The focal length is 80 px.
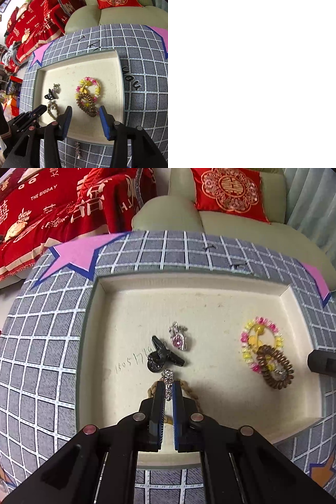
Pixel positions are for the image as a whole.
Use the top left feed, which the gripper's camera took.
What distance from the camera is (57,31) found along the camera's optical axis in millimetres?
644

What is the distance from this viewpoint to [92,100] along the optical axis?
0.578ft

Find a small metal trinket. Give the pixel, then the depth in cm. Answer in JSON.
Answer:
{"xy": [77, 150], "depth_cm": 16.6}

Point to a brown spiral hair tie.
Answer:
[87,103]

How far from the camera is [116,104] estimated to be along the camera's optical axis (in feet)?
0.535

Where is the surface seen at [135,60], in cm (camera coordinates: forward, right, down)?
(16.7, 13.1, -6.4)

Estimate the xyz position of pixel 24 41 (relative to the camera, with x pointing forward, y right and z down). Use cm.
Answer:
(106.6, -115.9, -84.6)

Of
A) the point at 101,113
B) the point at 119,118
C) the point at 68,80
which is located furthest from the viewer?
the point at 68,80

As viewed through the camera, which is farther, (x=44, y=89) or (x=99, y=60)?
(x=44, y=89)

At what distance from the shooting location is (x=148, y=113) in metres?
0.126

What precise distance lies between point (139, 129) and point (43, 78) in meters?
0.328

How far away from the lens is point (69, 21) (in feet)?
1.461

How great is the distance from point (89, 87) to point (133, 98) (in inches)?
4.33

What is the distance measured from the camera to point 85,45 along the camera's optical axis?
0.243m

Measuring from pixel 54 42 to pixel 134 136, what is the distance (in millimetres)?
422

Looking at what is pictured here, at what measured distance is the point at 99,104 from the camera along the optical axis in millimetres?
179

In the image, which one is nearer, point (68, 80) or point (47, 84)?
point (68, 80)

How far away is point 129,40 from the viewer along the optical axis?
183mm

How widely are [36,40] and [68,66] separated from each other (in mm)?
928
